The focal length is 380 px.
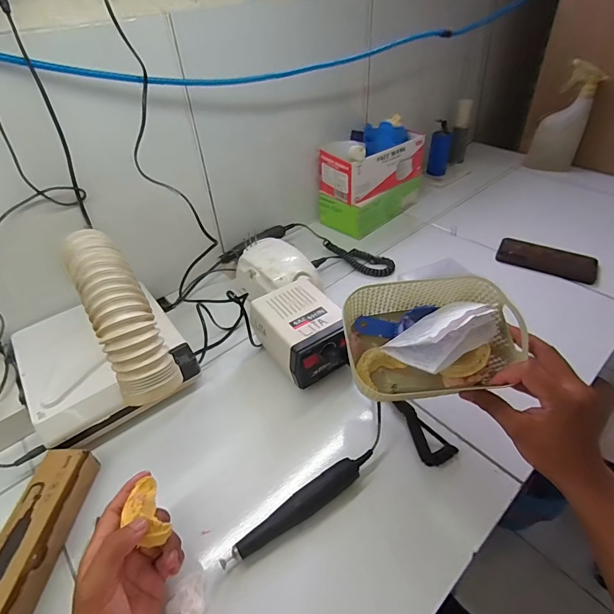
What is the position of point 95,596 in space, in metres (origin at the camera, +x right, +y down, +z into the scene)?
(-0.156, 0.213, 0.283)

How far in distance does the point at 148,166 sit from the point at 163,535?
0.432 metres

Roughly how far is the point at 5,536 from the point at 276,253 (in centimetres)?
48.2

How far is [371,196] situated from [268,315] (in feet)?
1.271

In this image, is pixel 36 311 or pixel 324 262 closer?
pixel 36 311

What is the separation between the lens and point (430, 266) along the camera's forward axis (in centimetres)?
68.4

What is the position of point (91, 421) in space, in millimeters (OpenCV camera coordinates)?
(-267, 142, 476)

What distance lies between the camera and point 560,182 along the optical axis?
3.070 feet

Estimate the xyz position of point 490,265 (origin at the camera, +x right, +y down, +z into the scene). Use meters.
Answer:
(0.350, -0.080, 0.731)

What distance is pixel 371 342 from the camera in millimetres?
453

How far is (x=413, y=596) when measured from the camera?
16.06 inches

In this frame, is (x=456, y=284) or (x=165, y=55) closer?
(x=456, y=284)

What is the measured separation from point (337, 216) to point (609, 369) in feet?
3.464

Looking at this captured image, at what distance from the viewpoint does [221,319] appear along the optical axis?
0.625 metres

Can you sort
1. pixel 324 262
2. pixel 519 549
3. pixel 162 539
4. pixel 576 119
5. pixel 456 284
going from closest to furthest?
pixel 162 539
pixel 456 284
pixel 324 262
pixel 576 119
pixel 519 549

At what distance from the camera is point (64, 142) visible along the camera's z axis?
1.532ft

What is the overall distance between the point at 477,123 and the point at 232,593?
4.067ft

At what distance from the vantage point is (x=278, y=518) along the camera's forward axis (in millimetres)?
393

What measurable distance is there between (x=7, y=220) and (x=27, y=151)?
3.60 inches

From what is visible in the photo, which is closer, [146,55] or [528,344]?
[528,344]

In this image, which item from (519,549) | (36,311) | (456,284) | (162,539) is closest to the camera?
(162,539)

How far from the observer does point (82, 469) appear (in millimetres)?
425

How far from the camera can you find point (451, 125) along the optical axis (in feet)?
3.299
